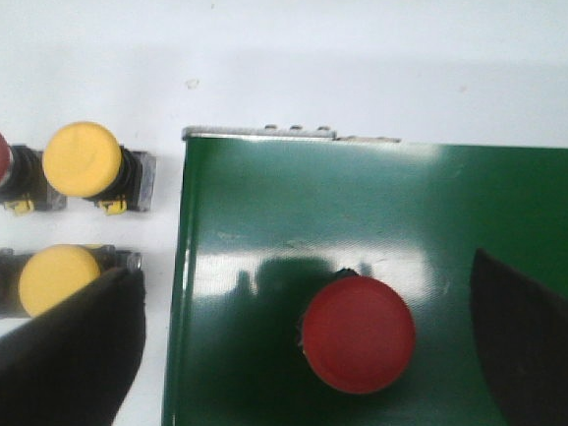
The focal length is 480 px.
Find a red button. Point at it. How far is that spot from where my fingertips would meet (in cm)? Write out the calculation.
Where the fingertips would meet: at (304, 326), depth ≈ 11.6 cm
Red button: at (357, 334), depth ≈ 14.8 cm
Ahead = object depth − fingertip depth = 14.8 − 11.6 = 3.2 cm
Right of the fingertips ≈ 1.6 cm
Down from the fingertips ≈ 1.1 cm
Distance = √(ahead² + right² + down²) = √(3.2² + 1.6² + 1.1²) = 3.7 cm
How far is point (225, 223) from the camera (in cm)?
24.2
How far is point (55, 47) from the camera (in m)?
0.331
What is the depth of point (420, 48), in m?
0.329
